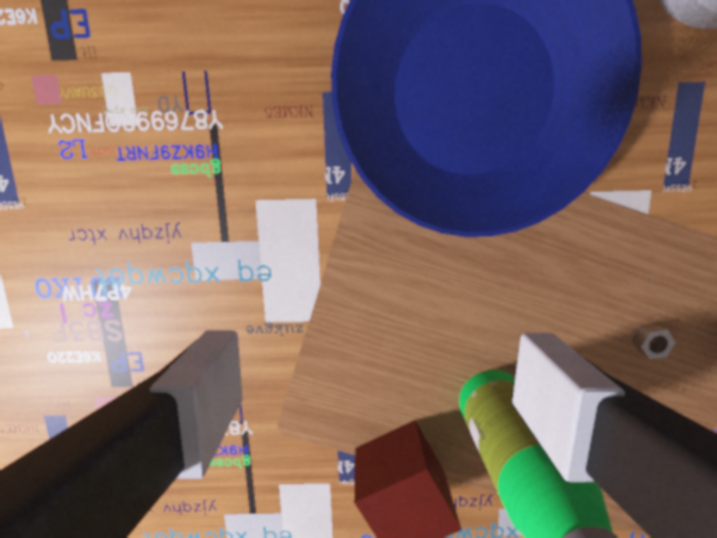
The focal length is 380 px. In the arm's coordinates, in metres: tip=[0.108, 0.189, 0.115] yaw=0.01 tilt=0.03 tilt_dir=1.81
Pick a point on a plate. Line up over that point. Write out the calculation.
Plate: at (483, 104)
Spot straight below the gripper: (367, 259)
Error right in the image: about 0.068 m
Error up in the image: about 0.095 m
Image right, in the arm's axes = (cos(yaw), sin(yaw)) = (cos(0.01), sin(0.01)) = (1.000, 0.010)
Image up, in the arm's axes = (-sin(yaw), cos(yaw)) = (-0.010, 1.000)
Move = error right * image right + error up * image up = 0.068 * (1.000, 0.010) + 0.095 * (-0.010, 1.000) = (0.067, 0.096) m
Goal = tip + move = (0.108, 0.189) + (0.067, 0.096) = (0.175, 0.285) m
Distance to move = sqrt(0.067^2 + 0.096^2) = 0.117 m
Lined up before the move (within 0.02 m)? 0.117 >= 0.02, so no
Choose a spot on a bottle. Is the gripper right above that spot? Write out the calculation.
Bottle: at (528, 467)
Spot straight below the gripper: (367, 259)
Error right in the image: about 0.076 m
Error up in the image: about -0.083 m
Image right, in the arm's axes = (cos(yaw), sin(yaw)) = (cos(0.01), sin(0.01)) = (1.000, 0.010)
Image up, in the arm's axes = (-sin(yaw), cos(yaw)) = (-0.010, 1.000)
Move = error right * image right + error up * image up = 0.076 * (1.000, 0.010) + (-0.083) * (-0.010, 1.000) = (0.077, -0.082) m
Goal = tip + move = (0.108, 0.189) + (0.077, -0.082) = (0.185, 0.107) m
Distance to move = sqrt(0.077^2 + (-0.082)^2) = 0.112 m
Lined up (within 0.02 m)? 0.112 >= 0.02, so no
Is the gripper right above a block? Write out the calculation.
Block: at (404, 486)
Spot straight below the gripper: (367, 259)
Error right in the image: about 0.024 m
Error up in the image: about -0.130 m
Image right, in the arm's axes = (cos(yaw), sin(yaw)) = (cos(0.01), sin(0.01)) = (1.000, 0.010)
Image up, in the arm's axes = (-sin(yaw), cos(yaw)) = (-0.010, 1.000)
Move = error right * image right + error up * image up = 0.024 * (1.000, 0.010) + (-0.130) * (-0.010, 1.000) = (0.025, -0.130) m
Goal = tip + move = (0.108, 0.189) + (0.025, -0.130) = (0.133, 0.059) m
Distance to move = sqrt(0.025^2 + (-0.130)^2) = 0.132 m
Lined up (within 0.02 m)? 0.132 >= 0.02, so no
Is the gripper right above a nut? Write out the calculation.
Nut: at (660, 343)
Spot straight below the gripper: (367, 259)
Error right in the image: about 0.199 m
Error up in the image: about -0.055 m
Image right, in the arm's axes = (cos(yaw), sin(yaw)) = (cos(0.01), sin(0.01)) = (1.000, 0.010)
Image up, in the arm's axes = (-sin(yaw), cos(yaw)) = (-0.010, 1.000)
Move = error right * image right + error up * image up = 0.199 * (1.000, 0.010) + (-0.055) * (-0.010, 1.000) = (0.200, -0.053) m
Goal = tip + move = (0.108, 0.189) + (0.200, -0.053) = (0.308, 0.136) m
Distance to move = sqrt(0.200^2 + (-0.053)^2) = 0.207 m
Lined up (within 0.02 m)? 0.207 >= 0.02, so no
